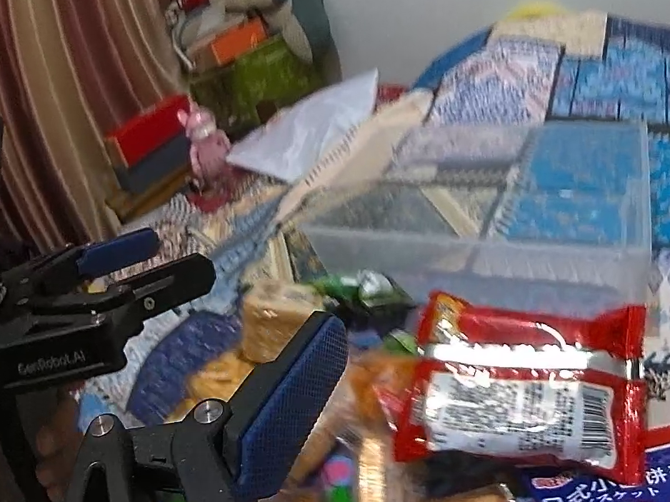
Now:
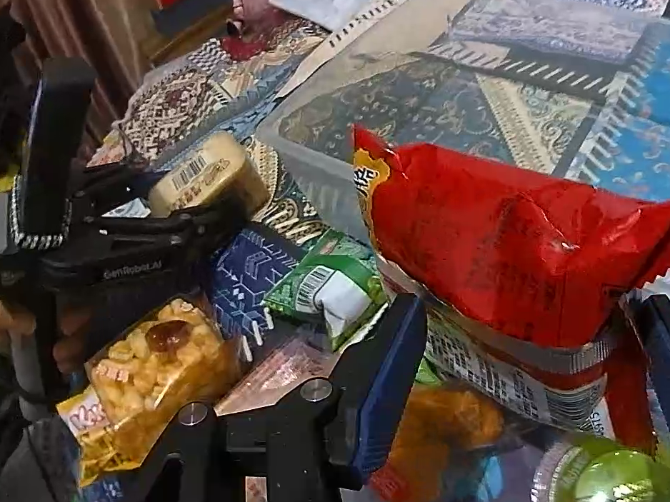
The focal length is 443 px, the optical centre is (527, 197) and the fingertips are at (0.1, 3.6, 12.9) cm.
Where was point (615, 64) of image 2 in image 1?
[510, 161]
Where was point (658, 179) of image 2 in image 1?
[547, 222]
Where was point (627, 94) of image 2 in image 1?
[520, 178]
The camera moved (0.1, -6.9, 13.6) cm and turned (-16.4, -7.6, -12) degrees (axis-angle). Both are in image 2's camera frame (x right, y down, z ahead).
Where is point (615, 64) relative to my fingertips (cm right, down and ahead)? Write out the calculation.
In image 1: (510, 161)
Lens distortion: too large to triangulate
Estimated depth ≈ 30.1 cm
Right of the camera ≈ 6.3 cm
Down from the camera ≈ -9.5 cm
From the fingertips = (right, down, depth) − fingertips = (6.3, -9.5, 30.1) − (0.1, 3.6, 12.9) = (6.2, -13.1, 17.2) cm
Between the fingers? no
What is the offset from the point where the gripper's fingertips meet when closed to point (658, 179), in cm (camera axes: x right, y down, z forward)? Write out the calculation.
In image 1: (547, 222)
Lens distortion: small
Corrected for the turn = (547, 222) rotated by (16.4, 7.6, 12) degrees = (616, 104)
Parallax in y = 104 − 179 = -75 px
Pixels from centre = 104 − 197 = -93 px
Depth = (focal length × move down − pixels from centre × move ahead) ÷ parallax = (443 × (-6.9) − (-93) × 13.6) ÷ (-75) = (-3056.7 − (-1264.8)) ÷ (-75) = -1791.9 ÷ (-75) = 23.9 cm
Right of the camera ≈ 7.4 cm
Down from the camera ≈ -1.0 cm
From the fingertips = (right, down, depth) − fingertips = (7.4, -1.0, 23.9) − (0.1, 3.6, 12.9) = (7.3, -4.6, 11.0) cm
Between the fingers? no
